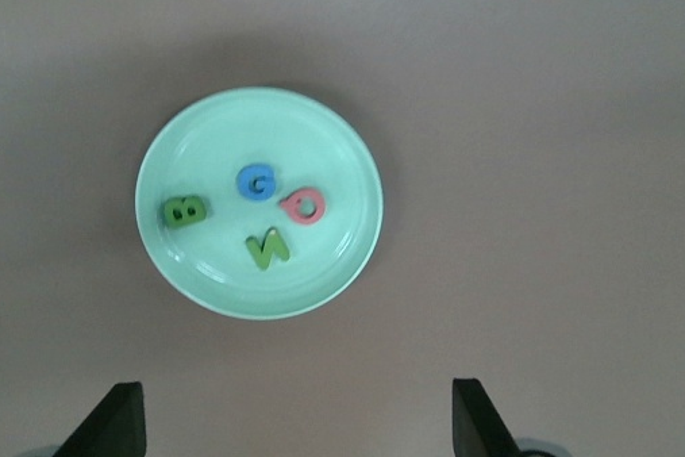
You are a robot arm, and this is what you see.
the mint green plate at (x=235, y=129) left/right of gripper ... left
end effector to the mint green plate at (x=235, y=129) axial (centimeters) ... 26.9
